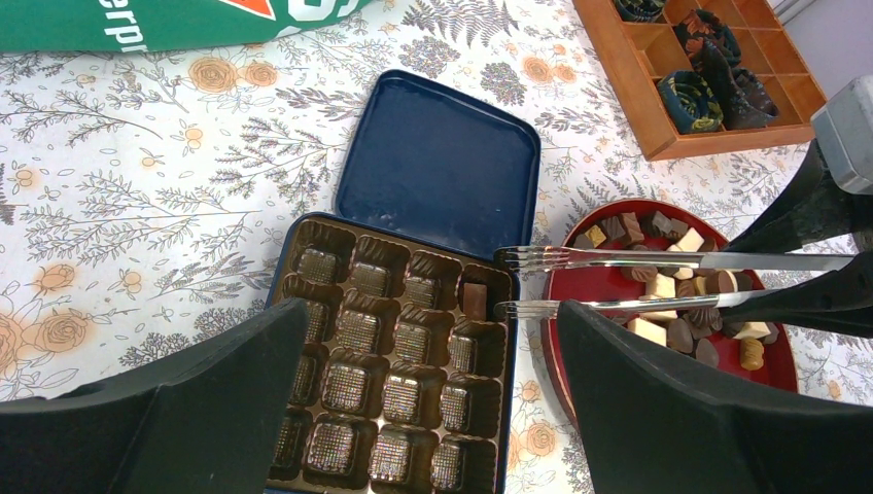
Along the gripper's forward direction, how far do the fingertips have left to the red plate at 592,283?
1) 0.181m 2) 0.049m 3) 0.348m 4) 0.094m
1
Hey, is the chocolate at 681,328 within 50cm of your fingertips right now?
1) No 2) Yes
2
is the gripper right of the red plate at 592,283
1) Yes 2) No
2
